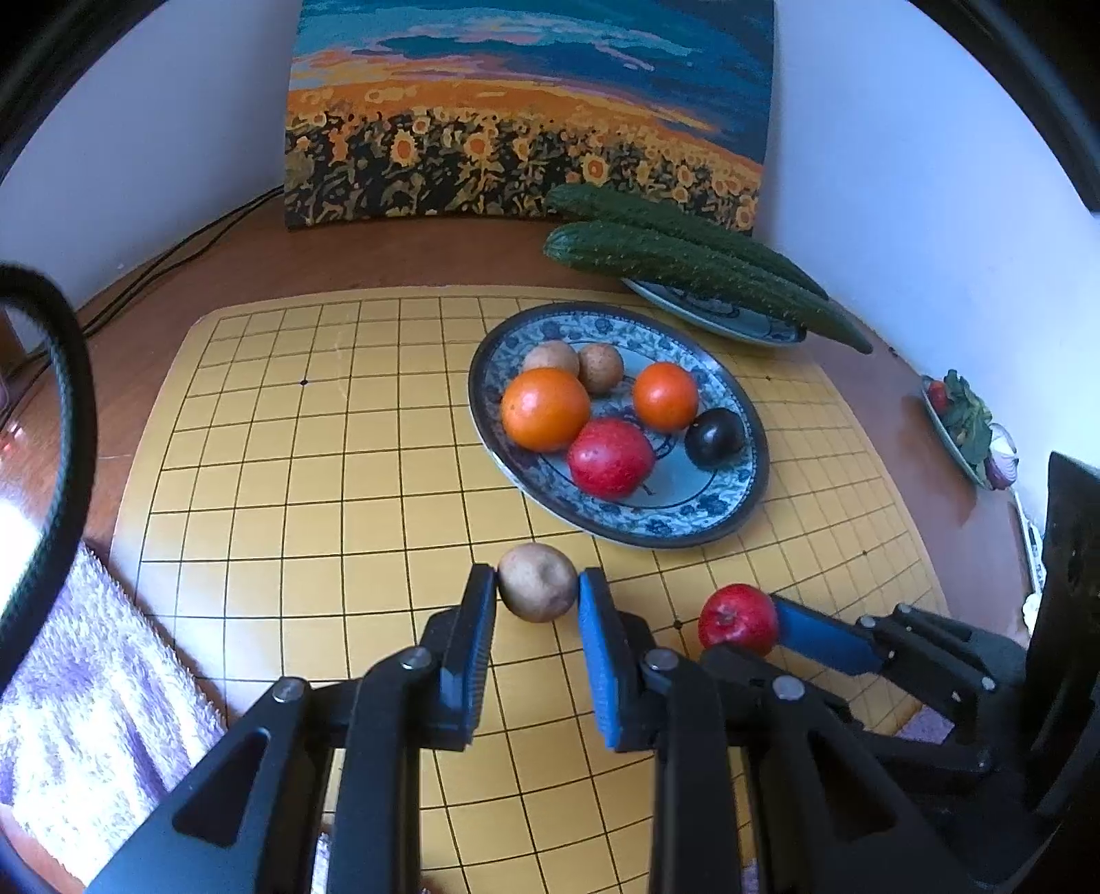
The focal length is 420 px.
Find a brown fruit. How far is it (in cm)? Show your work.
Location: (601, 364)
Opposite edges: (600, 343), (602, 394)
Apparent size = √((602 − 600)² + (394 − 343)²) = 51 px
Actual size ≈ 2.4 cm
Depth = focal length × actual size / apparent size = 420 × 2.4 / 51 = 19.8 cm
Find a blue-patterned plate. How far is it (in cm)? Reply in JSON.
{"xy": [681, 507], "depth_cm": 17.0}
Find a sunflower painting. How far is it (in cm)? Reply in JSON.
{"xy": [685, 128], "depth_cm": 30.4}
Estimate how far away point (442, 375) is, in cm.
19.8
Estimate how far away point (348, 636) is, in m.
0.123
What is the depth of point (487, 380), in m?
0.184
